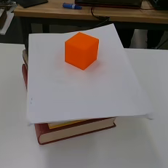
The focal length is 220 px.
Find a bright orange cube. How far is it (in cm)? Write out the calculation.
Location: (81, 49)
Endpoints: (81, 33), (81, 69)
Span in pixels = 69 - 33 = 36 px
Actual span: about 7.7 cm
Depth = focal length * actual span / span in pixels = 220 * 7.7 / 36 = 47.1 cm
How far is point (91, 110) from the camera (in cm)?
38.1
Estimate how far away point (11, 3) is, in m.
1.716
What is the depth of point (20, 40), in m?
1.867
